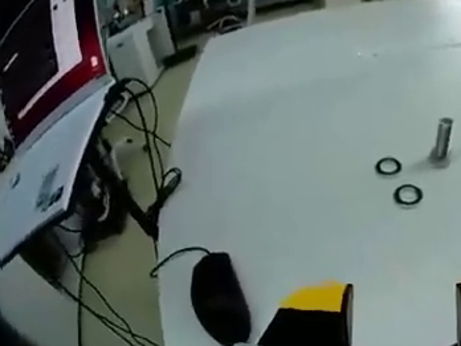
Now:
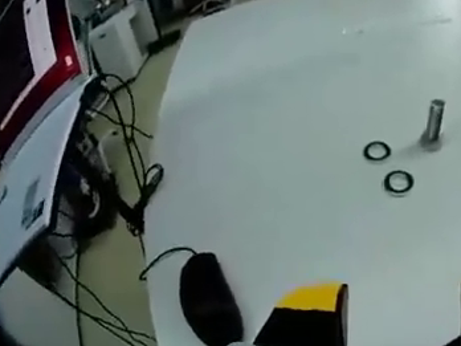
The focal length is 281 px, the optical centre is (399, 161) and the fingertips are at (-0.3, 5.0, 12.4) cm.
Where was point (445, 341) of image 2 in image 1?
[446, 345]
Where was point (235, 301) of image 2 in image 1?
[245, 300]
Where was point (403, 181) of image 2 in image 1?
[412, 194]
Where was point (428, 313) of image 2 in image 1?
[430, 318]
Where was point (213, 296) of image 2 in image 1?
[225, 294]
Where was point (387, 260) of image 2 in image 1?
[393, 267]
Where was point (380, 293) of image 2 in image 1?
[386, 299]
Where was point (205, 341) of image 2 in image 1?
[215, 336]
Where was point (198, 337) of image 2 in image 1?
[207, 332]
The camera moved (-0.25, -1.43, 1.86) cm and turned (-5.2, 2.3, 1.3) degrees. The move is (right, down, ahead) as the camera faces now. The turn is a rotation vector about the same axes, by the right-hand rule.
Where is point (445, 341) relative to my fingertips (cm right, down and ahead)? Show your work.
In image 1: (446, 345)
Lens distortion: large, but it has little effect on this depth
Corrected for the turn = (446, 345) rotated by (5.2, -2.3, -1.3) degrees = (436, 309)
Disparity in y = 309 - 341 = -32 px
Pixels from centre = 309 - 161 = 148 px
Depth = (focal length · move down - pixels from centre · move ahead) / disparity = (281 · (-1.43) - 148 · 1.86) / (-32) = (-401.83 - 275.28) / (-32) = -677.11 / (-32) = 21.2 cm
Right of the camera ≈ 4.1 cm
Down from the camera ≈ 16.1 cm
Offset = (right, down, depth) - fingertips = (4.1, 16.1, 21.2) - (-0.3, 5.0, 12.4) = (4.4, 11.1, 8.8) cm
Between the fingers? no
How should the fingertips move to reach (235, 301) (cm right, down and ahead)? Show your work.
In image 1: (245, 300)
Lens distortion: too large to triangulate
Estimated depth ≈ 22.6 cm
Right of the camera ≈ -16.9 cm
Down from the camera ≈ 14.4 cm
Offset = (right, down, depth) - fingertips = (-16.9, 14.4, 22.6) - (-0.3, 5.0, 12.4) = (-16.6, 9.4, 10.2) cm
Between the fingers? no
